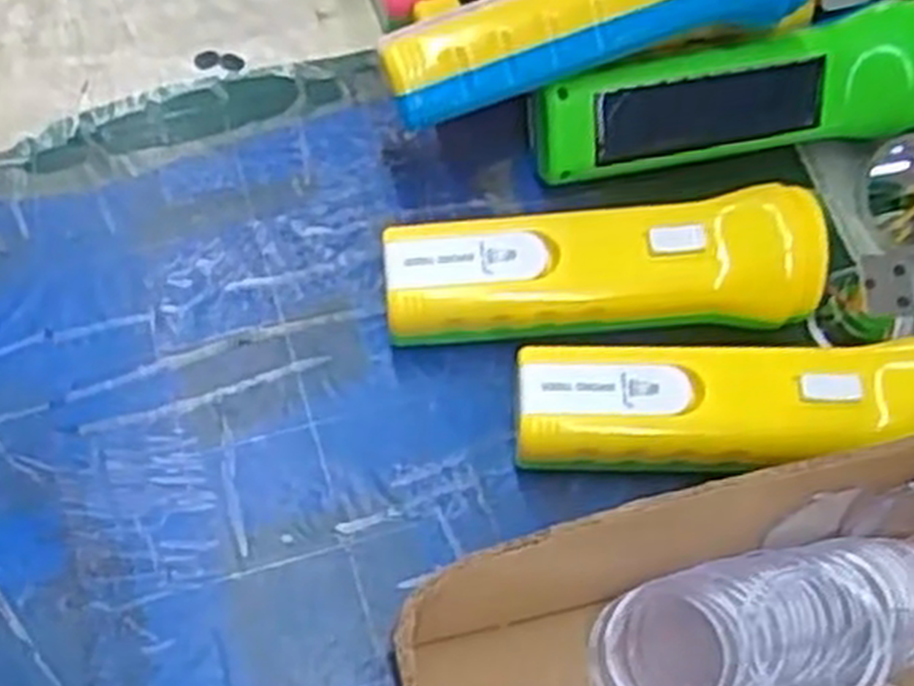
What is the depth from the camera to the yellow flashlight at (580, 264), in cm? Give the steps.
Edge pixels: (385, 299), (829, 248)
Physical span across the line of sight ≈ 16.6 cm
Span in the image = √((829 − 385)² + (299 − 248)²) = 447 px
Focal length ≈ 1100 px
Distance from the camera = focal length × physical span / span in the image = 1100 × 16.6 / 447 = 40.9 cm
